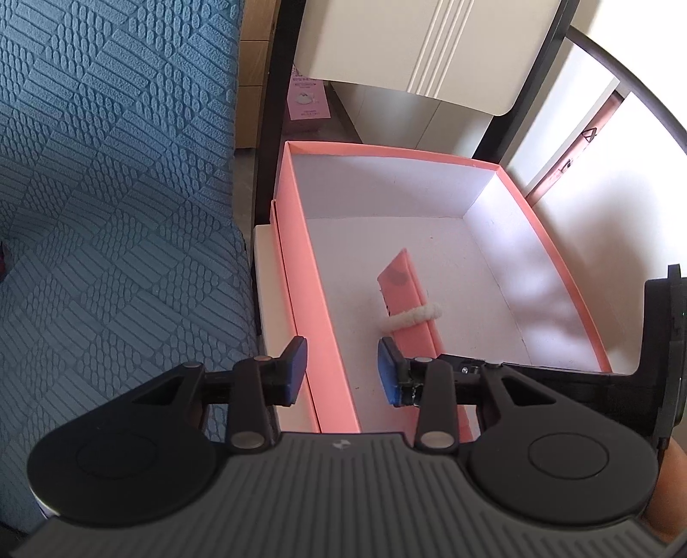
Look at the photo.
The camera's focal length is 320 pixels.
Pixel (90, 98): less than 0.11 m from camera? nope
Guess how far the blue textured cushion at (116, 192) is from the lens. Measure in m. 0.305 m
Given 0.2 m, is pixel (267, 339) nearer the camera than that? nope
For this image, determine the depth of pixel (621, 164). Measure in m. 0.340 m
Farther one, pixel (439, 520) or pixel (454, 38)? pixel (454, 38)
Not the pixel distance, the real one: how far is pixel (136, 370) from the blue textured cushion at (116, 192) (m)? 0.200 m
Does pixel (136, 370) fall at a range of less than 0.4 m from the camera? yep
